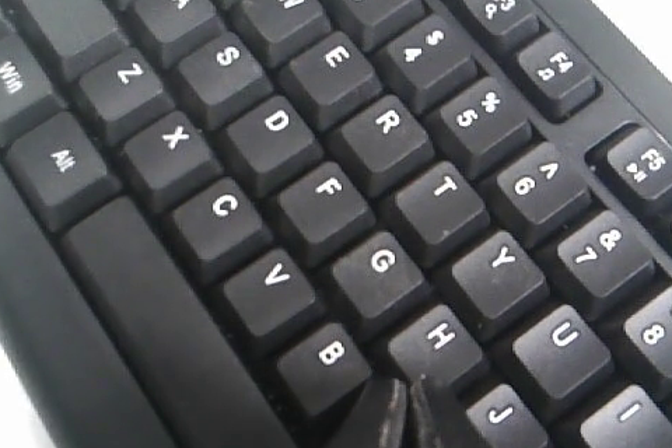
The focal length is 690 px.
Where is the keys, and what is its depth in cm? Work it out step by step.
Location: (371, 174)
Opposite edges: (347, 171), (417, 123)
Apparent size = √((417 - 347)² + (171 - 123)²) = 85 px
True size ≈ 1.8 cm
Depth = focal length × true size / apparent size = 690 × 1.8 / 85 = 14.6 cm
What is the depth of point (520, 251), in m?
0.135
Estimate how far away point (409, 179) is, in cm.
14.2
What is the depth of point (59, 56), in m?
0.149
